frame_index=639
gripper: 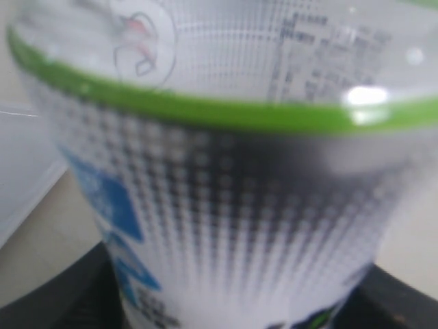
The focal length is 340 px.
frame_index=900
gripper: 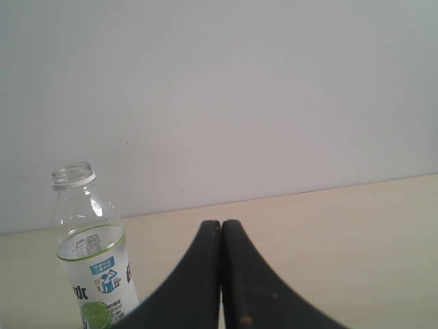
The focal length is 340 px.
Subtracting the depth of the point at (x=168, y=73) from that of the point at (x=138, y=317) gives -58.4 centimetres.
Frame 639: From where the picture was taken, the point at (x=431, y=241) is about 22.3 centimetres away.
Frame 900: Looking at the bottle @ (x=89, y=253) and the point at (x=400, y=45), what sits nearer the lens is the bottle @ (x=89, y=253).
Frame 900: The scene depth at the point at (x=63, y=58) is 63.2 centimetres.
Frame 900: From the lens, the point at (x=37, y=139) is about 68.8 centimetres away.
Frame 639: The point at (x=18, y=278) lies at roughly 19.2 centimetres from the camera.
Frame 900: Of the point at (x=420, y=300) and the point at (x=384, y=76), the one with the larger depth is the point at (x=384, y=76).
